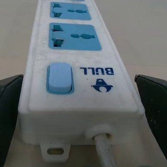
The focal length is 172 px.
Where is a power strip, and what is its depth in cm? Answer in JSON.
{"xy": [73, 50], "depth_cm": 10.0}
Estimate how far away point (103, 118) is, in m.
0.073
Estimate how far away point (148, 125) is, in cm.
10.2
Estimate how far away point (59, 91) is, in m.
0.075
